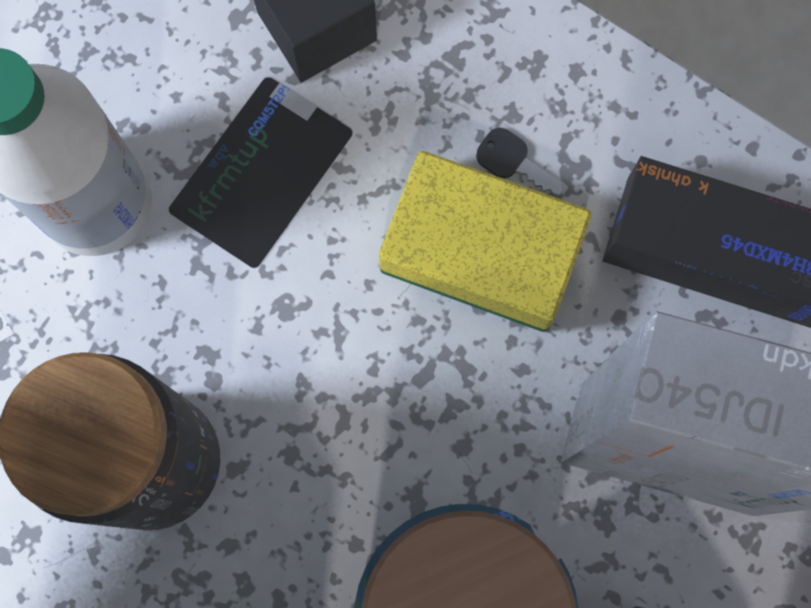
[request] Work out which of the box at (699, 417) and the key at (512, 160) is closer to the camera. Answer in a sentence.
[reply] Of the box at (699, 417) and the key at (512, 160), the shallower in depth is the box.
[request] Is the jar at (107, 444) nearer the camera than the sponge at (483, 241), or is it the reverse? Answer in a sentence.
[reply] Of the two, the jar at (107, 444) and the sponge at (483, 241), the one nearest the camera is the jar.
[request] how far apart the box at (699, 417) and the sponge at (483, 241)
Answer in a sentence.
[reply] A straight line from the box at (699, 417) to the sponge at (483, 241) would be 7.3 inches long.
[request] How far away does the spot at pixel (188, 518) sit from the point where this was shot? Answer in a sentence.
[reply] The distance between the lens and the spot at pixel (188, 518) is 22.0 inches.
[request] Find the depth of the spot at pixel (220, 190). Answer in a sentence.
[reply] The image puts the spot at pixel (220, 190) at a depth of 23.3 inches.
[request] Estimate the camera's range to the spot at pixel (729, 233). Answer in a sentence.
[reply] The estimated depth of the spot at pixel (729, 233) from the camera is 21.7 inches.
[request] Could you work out the distance between the jar at (107, 444) and the key at (512, 160)? Answer in a sentence.
[reply] From the jar at (107, 444) to the key at (512, 160) it is 10.1 inches.
